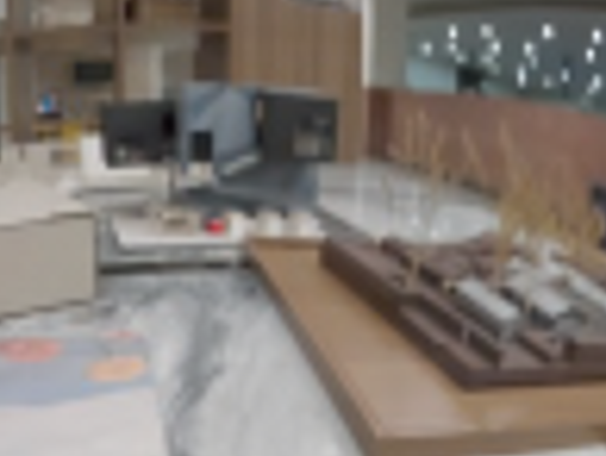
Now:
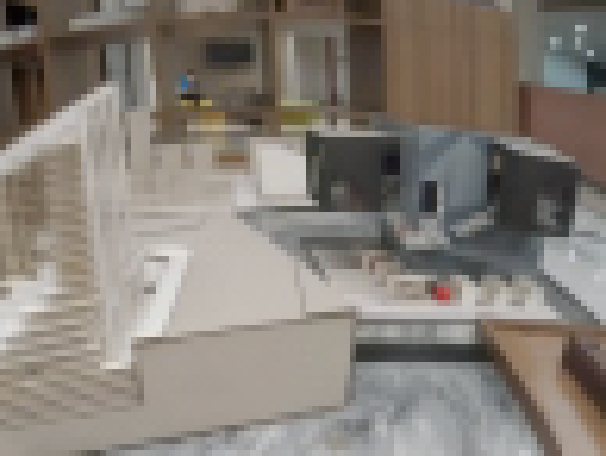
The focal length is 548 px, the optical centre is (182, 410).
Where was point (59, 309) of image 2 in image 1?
out of view
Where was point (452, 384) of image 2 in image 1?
[204, 283]
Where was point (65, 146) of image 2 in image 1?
out of view
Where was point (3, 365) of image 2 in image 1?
out of view
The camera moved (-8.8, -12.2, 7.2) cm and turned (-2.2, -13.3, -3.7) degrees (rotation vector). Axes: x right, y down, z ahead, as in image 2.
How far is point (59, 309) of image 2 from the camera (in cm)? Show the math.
Same point in image 1: out of view, so can't triangulate
Depth by eye ≈ 35.5 cm
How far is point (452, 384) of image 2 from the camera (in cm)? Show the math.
Same point in image 1: (204, 283)
Lens distortion: too large to triangulate
Depth by eye ≈ 45.8 cm
